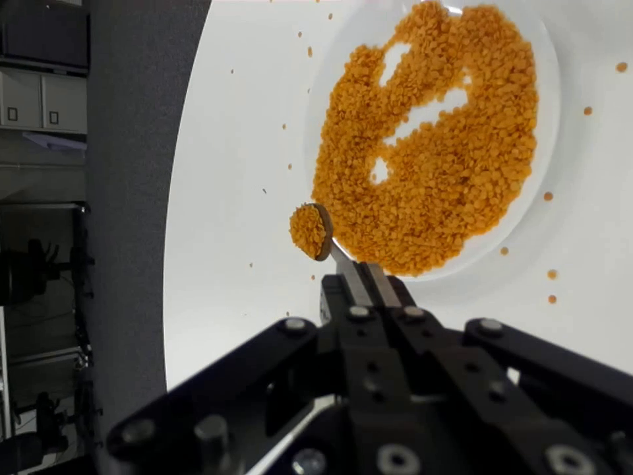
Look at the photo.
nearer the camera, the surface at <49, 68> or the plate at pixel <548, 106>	the plate at pixel <548, 106>
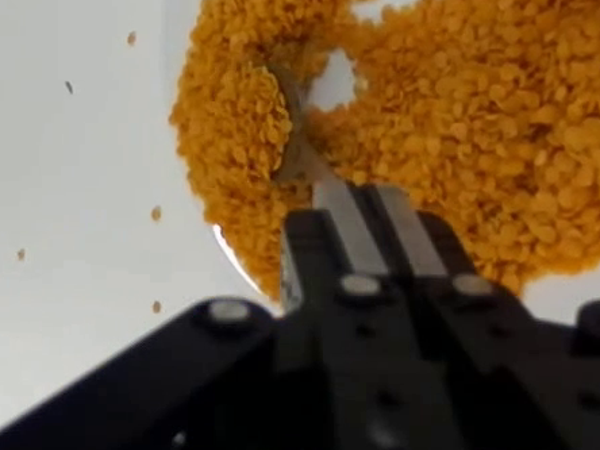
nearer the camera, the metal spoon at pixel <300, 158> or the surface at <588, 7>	the surface at <588, 7>
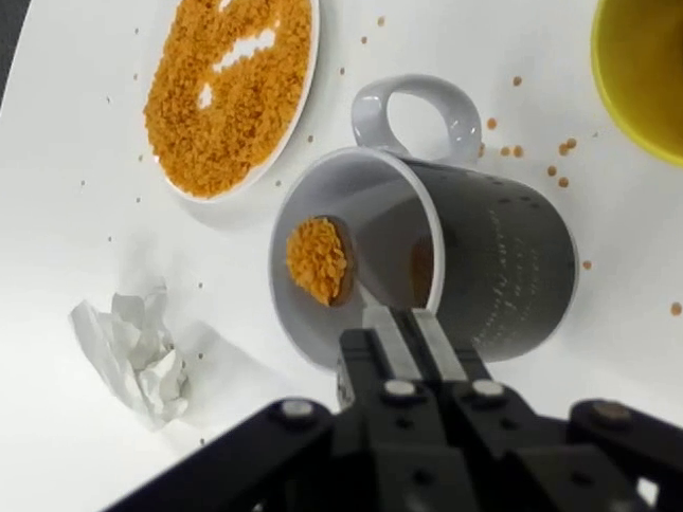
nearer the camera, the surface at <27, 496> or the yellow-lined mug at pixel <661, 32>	the yellow-lined mug at pixel <661, 32>
